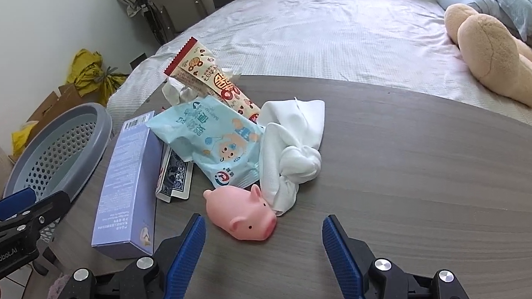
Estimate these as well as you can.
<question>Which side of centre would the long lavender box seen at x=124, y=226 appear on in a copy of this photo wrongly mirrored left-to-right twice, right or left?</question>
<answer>left</answer>
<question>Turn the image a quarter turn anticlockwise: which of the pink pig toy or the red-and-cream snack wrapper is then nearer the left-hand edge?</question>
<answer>the red-and-cream snack wrapper</answer>
